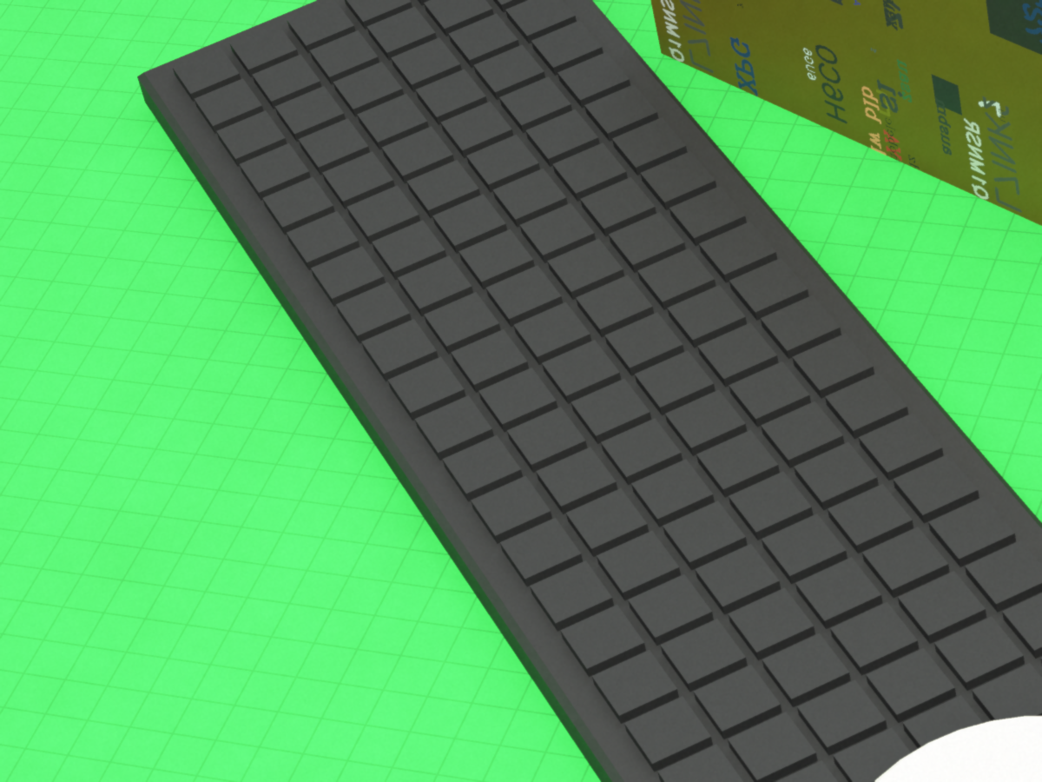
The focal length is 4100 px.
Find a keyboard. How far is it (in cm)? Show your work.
Position in the image: (617, 389)
Edge pixels: (418, 510), (807, 249)
Size in the image = √((807 − 418)² + (510 − 249)²) = 468 px
True size ≈ 13.3 cm
Distance from the camera = focal length × true size ÷ size in the image = 4100 × 13.3 ÷ 468 = 116.5 cm
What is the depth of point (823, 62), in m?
1.165
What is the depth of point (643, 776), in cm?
99.1
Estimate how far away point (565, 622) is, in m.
1.032
